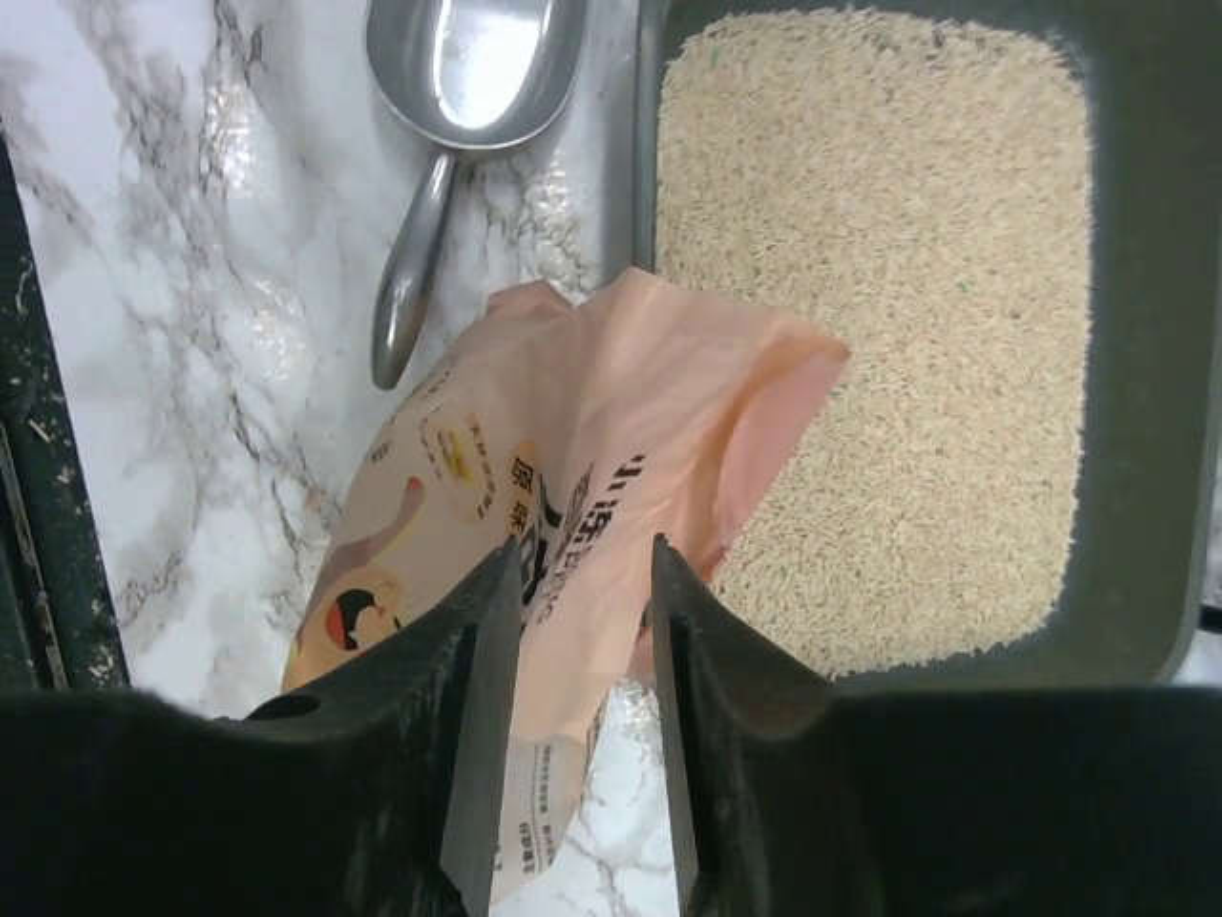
Query: Please work out how wide the scoop handle seen at column 405, row 287 is. I need it in centimeters.
Result: 1.8 cm
Query: At what distance from the camera does the orange-pink bag seen at column 583, row 430 appear?
A: 17.7 cm B: 28.5 cm
Result: A
Query: Please tell me the depth of the scoop handle seen at column 405, row 287 as seen from the camera.
A: 59.5 cm B: 28.2 cm
Result: B
Query: How long is it, the scoop handle seen at column 405, row 287?
A: 2.2 cm B: 9.6 cm C: 20.4 cm D: 4.6 cm
Result: B
